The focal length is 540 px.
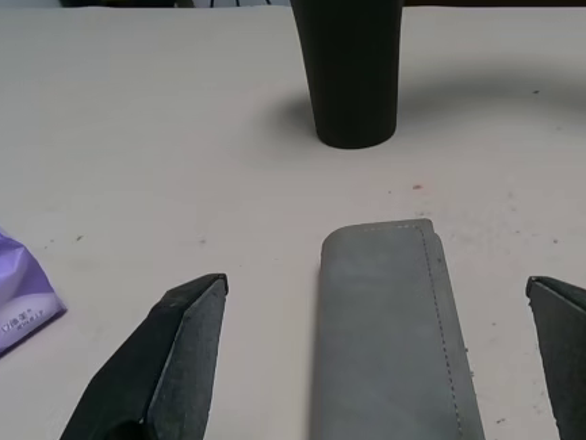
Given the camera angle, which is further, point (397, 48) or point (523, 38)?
point (523, 38)

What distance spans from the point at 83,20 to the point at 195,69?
0.362 metres

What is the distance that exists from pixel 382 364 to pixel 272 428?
0.170ft

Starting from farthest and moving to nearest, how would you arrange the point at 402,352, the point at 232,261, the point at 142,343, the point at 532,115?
the point at 532,115
the point at 232,261
the point at 402,352
the point at 142,343

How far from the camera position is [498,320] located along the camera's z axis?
0.231 m

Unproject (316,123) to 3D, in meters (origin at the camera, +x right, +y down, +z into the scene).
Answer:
(0.018, -0.070, 0.391)

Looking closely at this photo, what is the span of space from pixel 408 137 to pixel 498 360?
0.207 meters

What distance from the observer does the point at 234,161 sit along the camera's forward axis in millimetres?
388

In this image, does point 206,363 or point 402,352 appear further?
point 402,352

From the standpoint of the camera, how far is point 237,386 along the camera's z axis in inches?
8.79

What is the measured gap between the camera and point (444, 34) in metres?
0.560

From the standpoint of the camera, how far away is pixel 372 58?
1.119 feet

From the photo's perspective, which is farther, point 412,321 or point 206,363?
point 412,321

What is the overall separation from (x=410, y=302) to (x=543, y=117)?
246 mm

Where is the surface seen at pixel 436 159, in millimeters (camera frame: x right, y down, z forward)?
(97, -41, 353)

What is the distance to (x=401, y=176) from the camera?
0.342 m

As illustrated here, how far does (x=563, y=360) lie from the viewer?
9.8 cm

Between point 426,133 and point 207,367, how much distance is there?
12.47 inches

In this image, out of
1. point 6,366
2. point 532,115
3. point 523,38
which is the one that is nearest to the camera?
point 6,366

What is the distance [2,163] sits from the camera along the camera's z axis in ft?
1.439

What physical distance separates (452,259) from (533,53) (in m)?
0.313

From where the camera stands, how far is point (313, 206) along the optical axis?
328 millimetres

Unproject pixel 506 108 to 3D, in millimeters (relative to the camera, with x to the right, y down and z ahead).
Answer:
(165, -85, 400)
